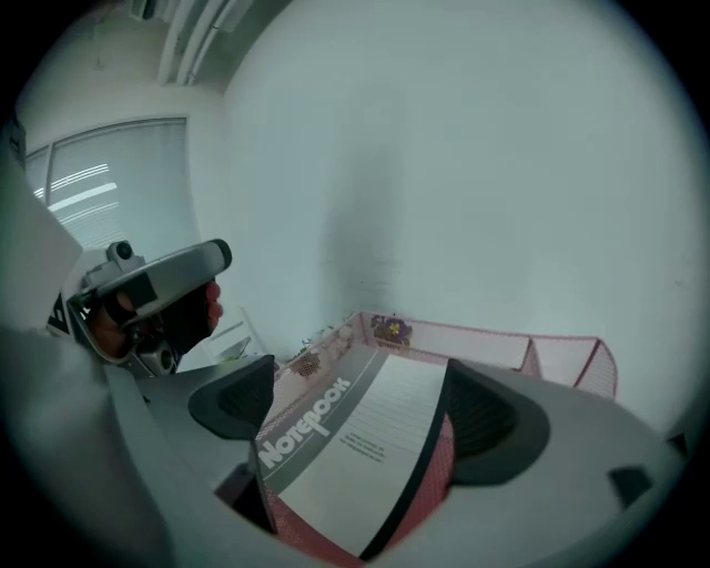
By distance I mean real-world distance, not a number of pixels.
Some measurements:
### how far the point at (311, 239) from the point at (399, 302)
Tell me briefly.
Close to 33.6 centimetres.

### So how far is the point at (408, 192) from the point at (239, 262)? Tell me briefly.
Straight line: 86.6 centimetres.

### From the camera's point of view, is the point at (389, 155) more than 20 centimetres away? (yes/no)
yes

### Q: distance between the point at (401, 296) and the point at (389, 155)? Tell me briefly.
Close to 34.3 centimetres.

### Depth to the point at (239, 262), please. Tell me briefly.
Close to 78.3 centimetres.

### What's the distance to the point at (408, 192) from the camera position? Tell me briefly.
Roughly 34.2 centimetres from the viewpoint.

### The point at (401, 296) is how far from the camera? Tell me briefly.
The camera is 41.9 centimetres from the point at (401, 296).

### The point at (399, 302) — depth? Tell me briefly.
The camera is 42.4 centimetres from the point at (399, 302).

